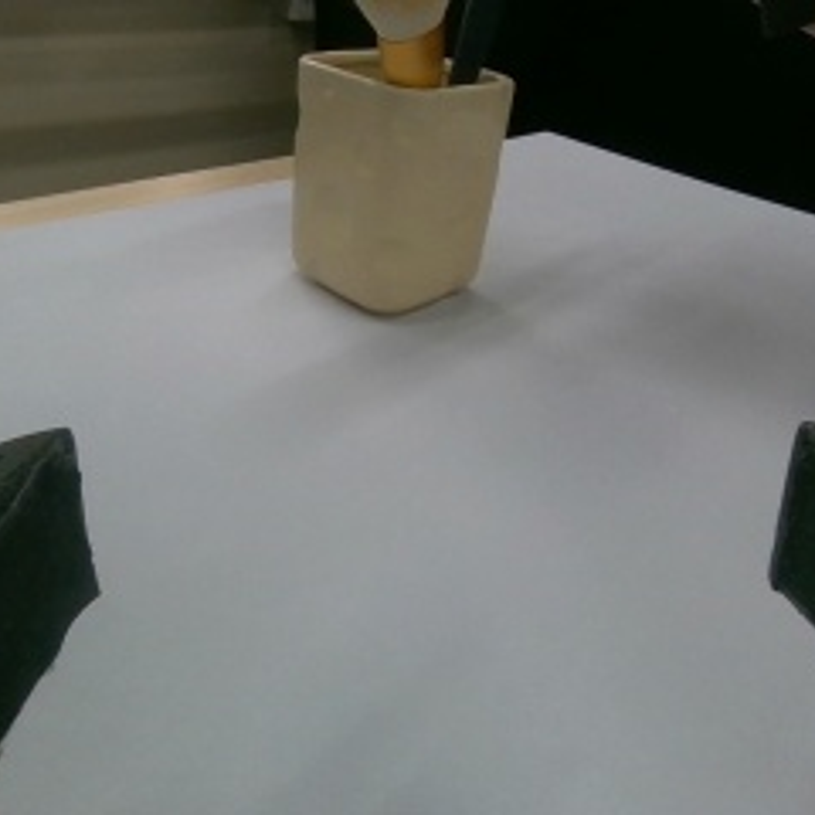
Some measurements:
Let's figure out how wide the cream square cup is.
It's about 3.8 inches across.

What is the depth value of the cream square cup?
12.4 inches, roughly.

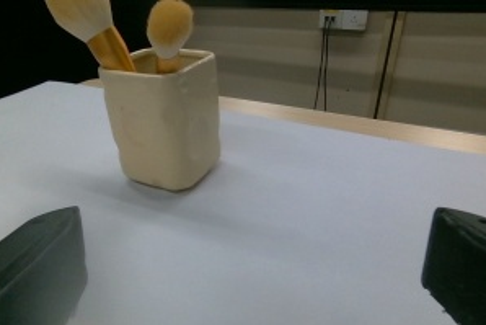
Let's figure out how wide the gold ferrule at column 105, row 44 is.
It's about 1.0 inches across.

What is the depth value of the makeup brush at column 170, row 20?
9.1 inches, roughly.

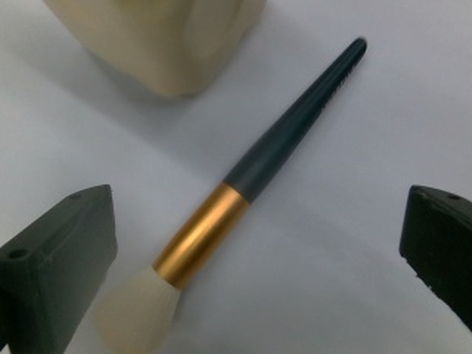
What is the depth value of the makeup brush?
4.7 inches, roughly.

